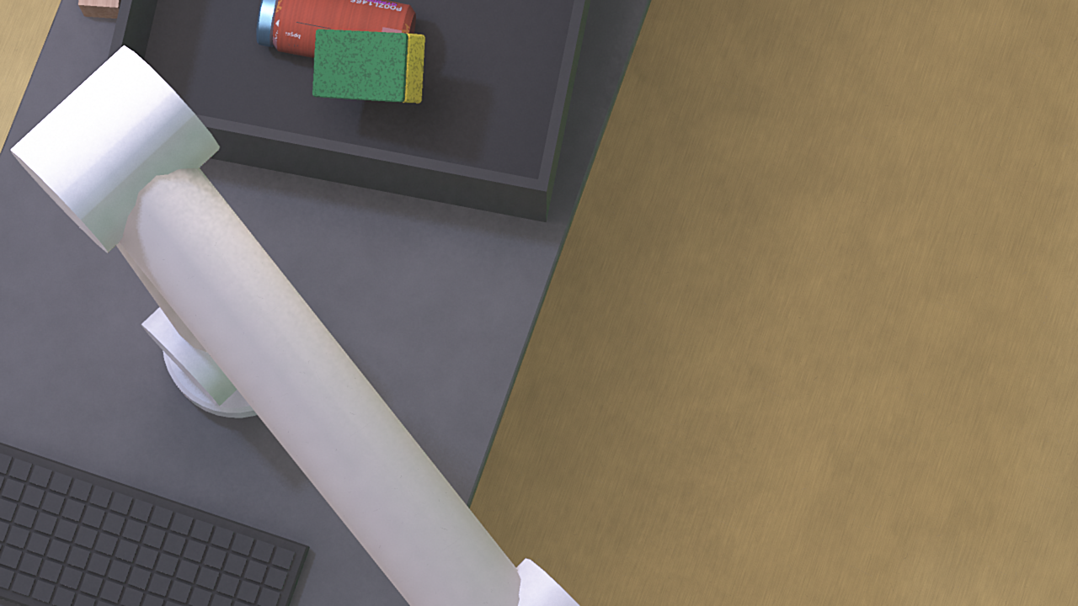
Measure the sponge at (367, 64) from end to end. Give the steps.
Real span ~ 9.9 cm
Edges: (314, 62), (423, 68)
Apparent span = sqrt((423 - 314)**2 + (68 - 62)**2) = 109 px
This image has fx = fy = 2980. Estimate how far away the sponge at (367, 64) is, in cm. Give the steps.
Distance = focal length * real span / apparent span = 2980 * 9.9 / 109 = 270.7 cm
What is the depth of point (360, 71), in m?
2.62
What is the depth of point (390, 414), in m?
2.11
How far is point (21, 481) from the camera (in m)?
2.64
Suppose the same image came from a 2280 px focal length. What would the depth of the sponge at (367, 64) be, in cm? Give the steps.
Distance = focal length * real span / apparent span = 2280 * 9.9 / 109 = 207.1 cm
